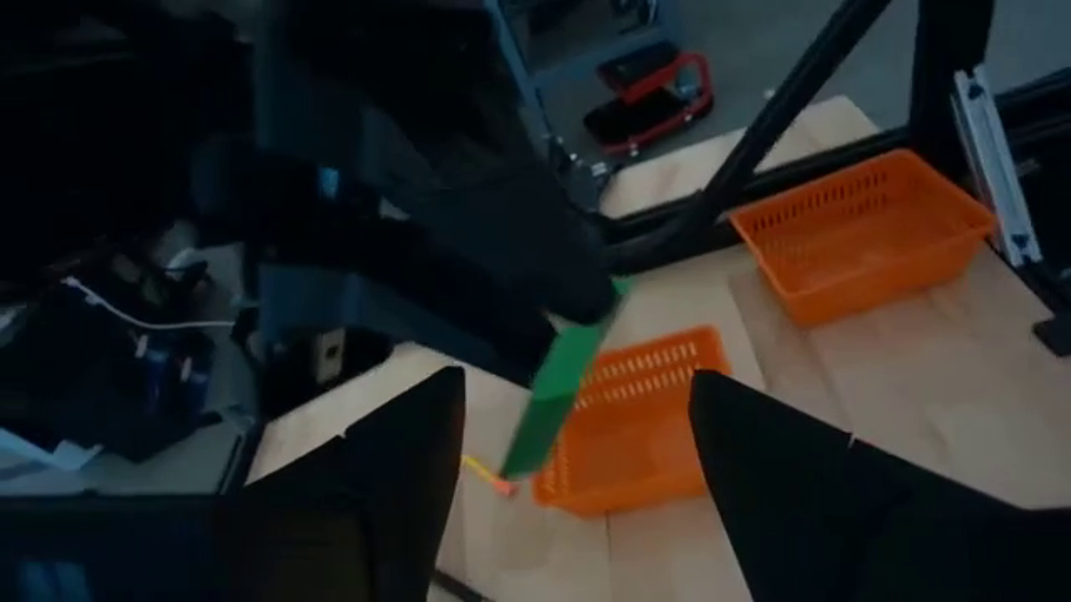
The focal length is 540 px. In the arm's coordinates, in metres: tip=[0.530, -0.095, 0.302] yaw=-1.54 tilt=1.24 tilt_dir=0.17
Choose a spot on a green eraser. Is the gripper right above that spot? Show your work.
Green eraser: at (574, 348)
Going straight down, the gripper lands at: (589, 399)
Gap right in the image: about 0.003 m
Gap up in the image: about -0.003 m
Image right, in the arm's axes = (cos(yaw), sin(yaw)) = (cos(-1.54), sin(-1.54)) = (0.031, -1.000)
Image up, in the arm's axes = (-sin(yaw), cos(yaw)) = (1.000, 0.031)
Move = gap right * image right + gap up * image up = 0.003 * (0.031, -1.000) + (-0.003) * (1.000, 0.031) = (-0.003, -0.003) m
Goal = tip + move = (0.530, -0.095) + (-0.003, -0.003) = (0.527, -0.098) m
Distance to move = sqrt((-0.003)^2 + (-0.003)^2) = 0.004 m
Lined up (within 0.02 m)? 0.004 < 0.02, so yes
